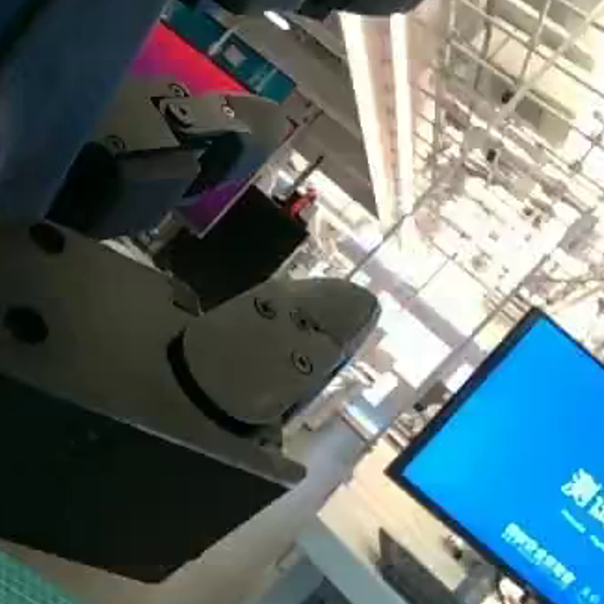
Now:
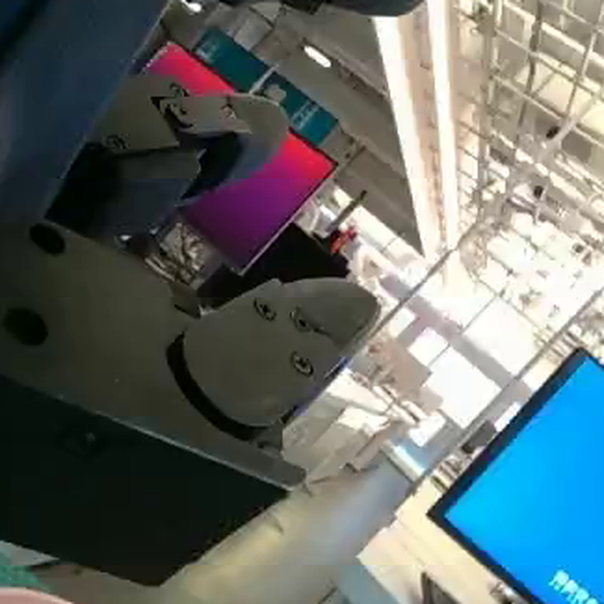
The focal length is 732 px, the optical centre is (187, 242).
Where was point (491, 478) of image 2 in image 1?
[446, 436]
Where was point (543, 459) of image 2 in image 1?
[498, 417]
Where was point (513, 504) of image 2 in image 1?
[469, 460]
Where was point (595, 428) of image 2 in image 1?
[548, 385]
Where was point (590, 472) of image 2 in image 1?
[542, 428]
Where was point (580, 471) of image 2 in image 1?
[533, 427]
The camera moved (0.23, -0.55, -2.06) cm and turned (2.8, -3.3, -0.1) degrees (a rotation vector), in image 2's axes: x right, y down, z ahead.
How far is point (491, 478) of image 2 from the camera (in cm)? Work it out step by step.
Match in image 1: (446, 436)
Lens distortion: small
With the camera's turn undone = (446, 436) rotated by (-2.8, 3.3, 0.1) degrees = (498, 480)
Shift in x = 498 − 491 = 7 px, too small to triangulate
Estimated depth ≈ 103.6 cm
